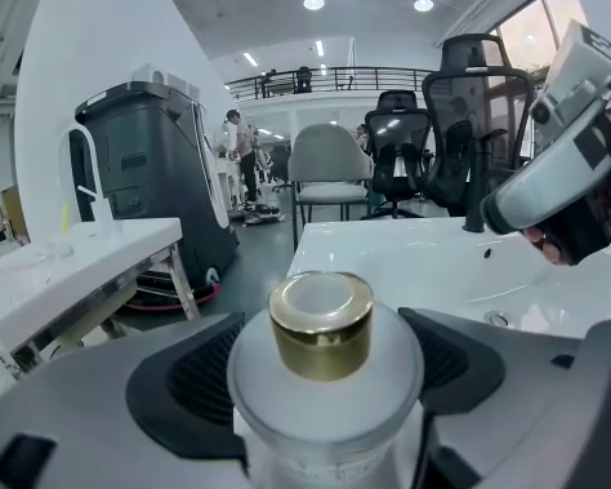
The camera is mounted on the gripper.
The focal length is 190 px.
1. I'd like the distance from the camera to the spot at (411, 222). Report lengths in inches.
14.7
2. I'd like the distance from the camera to the spot at (334, 199). Report lengths in inches.
42.0
3. I'd like the distance from the camera to the spot at (465, 79). Report lengths in inches.
18.8
4. I'd like the distance from the camera to the spot at (186, 154). Report lengths in inches.
31.5
5. I'd like the distance from the camera to the spot at (273, 261). Report lengths in inches.
51.5
6. I'd like the distance from the camera to the spot at (454, 267). Report lengths in inches.
11.3
